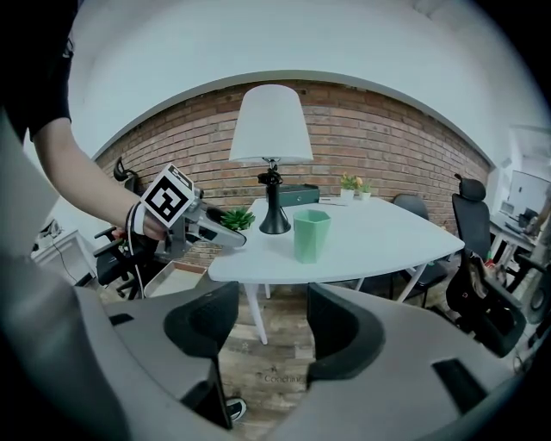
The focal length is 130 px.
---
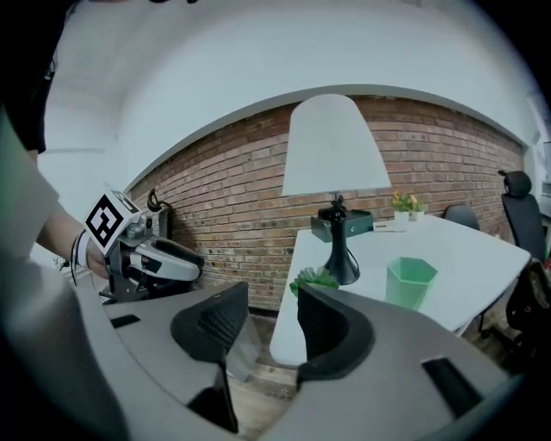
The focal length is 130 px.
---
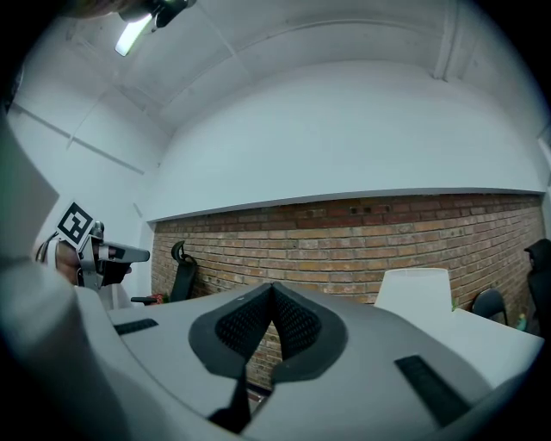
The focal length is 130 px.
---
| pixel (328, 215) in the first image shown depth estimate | 0.222 m |
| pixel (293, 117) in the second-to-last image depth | 0.216 m |
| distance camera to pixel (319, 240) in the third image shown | 0.694 m |
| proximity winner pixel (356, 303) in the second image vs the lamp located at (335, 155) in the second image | Pixel (356, 303) in the second image |
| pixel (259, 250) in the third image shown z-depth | 0.824 m |
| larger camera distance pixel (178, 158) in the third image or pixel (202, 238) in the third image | Pixel (178, 158) in the third image |
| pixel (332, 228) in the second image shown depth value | 0.277 m |
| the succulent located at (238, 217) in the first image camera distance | 0.264 m |
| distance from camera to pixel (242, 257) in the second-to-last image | 0.906 m |
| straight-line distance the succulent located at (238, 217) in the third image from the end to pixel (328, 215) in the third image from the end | 0.176 m |
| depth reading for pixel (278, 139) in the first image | 0.231 m |
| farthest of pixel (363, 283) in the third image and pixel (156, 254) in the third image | Pixel (156, 254) in the third image |
